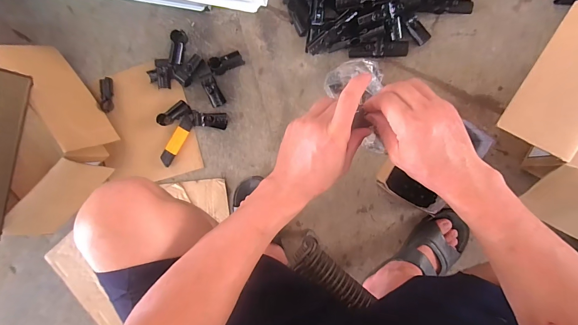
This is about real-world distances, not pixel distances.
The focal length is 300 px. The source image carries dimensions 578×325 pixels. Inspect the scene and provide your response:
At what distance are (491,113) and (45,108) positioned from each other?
99.4cm

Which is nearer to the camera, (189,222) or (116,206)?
(116,206)

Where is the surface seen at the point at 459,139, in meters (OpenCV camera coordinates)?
(0.178, -0.024, 0.311)

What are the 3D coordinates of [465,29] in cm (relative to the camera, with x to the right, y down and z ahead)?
(40.3, -30.5, 68.2)

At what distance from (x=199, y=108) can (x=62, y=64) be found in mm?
336

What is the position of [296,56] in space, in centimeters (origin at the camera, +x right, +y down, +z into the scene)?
(1.7, -25.9, 73.1)

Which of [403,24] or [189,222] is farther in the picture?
[403,24]

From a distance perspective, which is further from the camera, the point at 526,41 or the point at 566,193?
the point at 526,41

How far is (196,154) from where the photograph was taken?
2.476 ft

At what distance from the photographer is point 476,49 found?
2.253 ft

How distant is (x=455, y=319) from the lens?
1.305 feet

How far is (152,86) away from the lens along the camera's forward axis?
749mm

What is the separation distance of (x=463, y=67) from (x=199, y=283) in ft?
2.334

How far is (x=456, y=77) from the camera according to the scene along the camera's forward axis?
68.7 centimetres

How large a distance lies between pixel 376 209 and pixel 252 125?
360 mm

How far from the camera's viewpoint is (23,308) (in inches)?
33.74

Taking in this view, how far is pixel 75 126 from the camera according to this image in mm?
693

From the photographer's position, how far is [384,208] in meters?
0.705

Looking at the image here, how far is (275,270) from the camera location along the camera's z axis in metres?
0.455

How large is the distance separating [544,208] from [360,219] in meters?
0.354

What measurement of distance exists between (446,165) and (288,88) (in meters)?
0.487

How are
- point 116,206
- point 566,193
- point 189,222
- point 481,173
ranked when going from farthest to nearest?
1. point 566,193
2. point 189,222
3. point 116,206
4. point 481,173

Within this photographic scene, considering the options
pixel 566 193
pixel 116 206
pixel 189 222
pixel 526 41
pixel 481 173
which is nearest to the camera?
pixel 481 173
